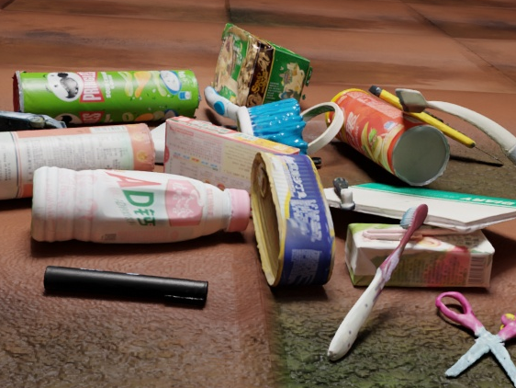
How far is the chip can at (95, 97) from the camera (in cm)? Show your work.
Edge pixels: (13, 99), (199, 96)
True size across the view ≈ 24.4 cm
Apparent size = √((199 − 13)² + (99 − 96)²) = 186 px
Focal length ≈ 840 px
Distance from the camera = focal length × true size / apparent size = 840 × 24.4 / 186 = 110.2 cm
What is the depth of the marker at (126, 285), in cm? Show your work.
Edge pixels: (43, 278), (208, 294)
True size across the view ≈ 13.3 cm
Apparent size = √((208 − 43)² + (294 − 278)²) = 166 px
Distance from the camera = focal length × true size / apparent size = 840 × 13.3 / 166 = 67.3 cm
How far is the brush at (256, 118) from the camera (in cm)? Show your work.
Edge pixels: (203, 92), (304, 127)
True size across the view ≈ 13.4 cm
Apparent size = √((304 − 203)² + (127 − 92)²) = 107 px
Distance from the camera = focal length × true size / apparent size = 840 × 13.4 / 107 = 105.2 cm
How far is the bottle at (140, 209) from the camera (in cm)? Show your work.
Edge pixels: (31, 205), (250, 212)
True size across the view ≈ 20.2 cm
Apparent size = √((250 − 31)² + (212 − 205)²) = 219 px
Distance from the camera = focal length × true size / apparent size = 840 × 20.2 / 219 = 77.5 cm
